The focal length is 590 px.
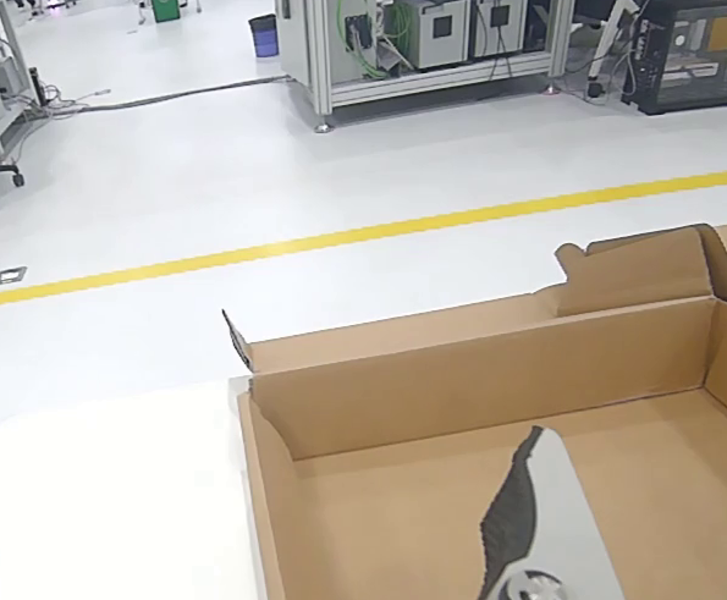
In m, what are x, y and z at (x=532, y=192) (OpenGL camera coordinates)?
(0.595, 0.379, -2.413)

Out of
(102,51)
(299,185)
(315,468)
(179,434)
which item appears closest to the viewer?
(315,468)

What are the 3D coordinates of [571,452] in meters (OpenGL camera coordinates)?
(0.131, -0.098, -0.402)

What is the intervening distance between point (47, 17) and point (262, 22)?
311.1 cm

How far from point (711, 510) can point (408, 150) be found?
101.12 inches

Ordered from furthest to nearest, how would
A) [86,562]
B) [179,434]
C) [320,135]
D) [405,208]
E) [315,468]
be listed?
[320,135]
[405,208]
[179,434]
[315,468]
[86,562]

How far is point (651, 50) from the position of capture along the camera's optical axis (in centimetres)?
302.8

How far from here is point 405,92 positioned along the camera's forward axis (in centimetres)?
316.6

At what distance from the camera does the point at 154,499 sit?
370mm

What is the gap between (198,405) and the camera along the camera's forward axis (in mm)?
454

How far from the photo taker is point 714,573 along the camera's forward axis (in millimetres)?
327

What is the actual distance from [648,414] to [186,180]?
2581mm

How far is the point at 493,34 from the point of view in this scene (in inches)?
125.31

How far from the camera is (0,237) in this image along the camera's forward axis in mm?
2380

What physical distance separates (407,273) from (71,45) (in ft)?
15.593

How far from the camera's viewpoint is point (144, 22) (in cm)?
564.1

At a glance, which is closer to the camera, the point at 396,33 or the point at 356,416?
the point at 356,416

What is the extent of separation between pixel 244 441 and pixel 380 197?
2182 mm

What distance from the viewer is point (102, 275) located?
206.9 centimetres

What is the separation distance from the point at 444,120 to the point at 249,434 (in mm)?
2948

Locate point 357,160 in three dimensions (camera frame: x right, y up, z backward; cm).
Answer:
(-3.6, 60.3, -275.1)

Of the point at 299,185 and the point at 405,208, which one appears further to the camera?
the point at 299,185

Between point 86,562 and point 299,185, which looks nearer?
point 86,562
